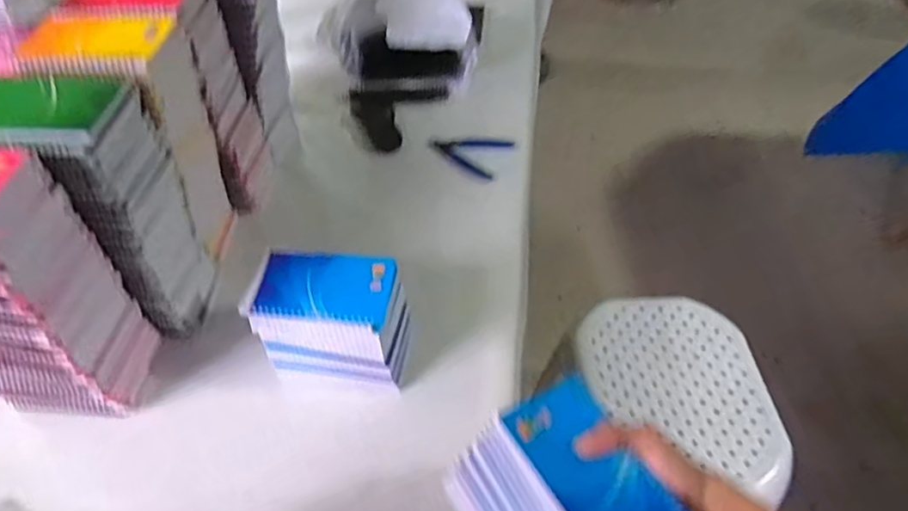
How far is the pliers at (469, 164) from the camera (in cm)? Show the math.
Edge pixels: (430, 141), (515, 147)
Physical span across the line of sight: about 12.1 cm
Span in pixels = sqrt((515 - 430)^2 + (147 - 141)^2) = 85 px
Focal length: about 610 px
Depth = focal length * physical span / span in pixels = 610 * 12.1 / 85 = 86.8 cm
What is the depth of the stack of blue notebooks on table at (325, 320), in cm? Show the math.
Edge pixels: (240, 312), (409, 312)
Physical span across the line of sight: about 17.1 cm
Span in pixels = 409 - 240 = 169 px
Depth = focal length * physical span / span in pixels = 610 * 17.1 / 169 = 61.7 cm
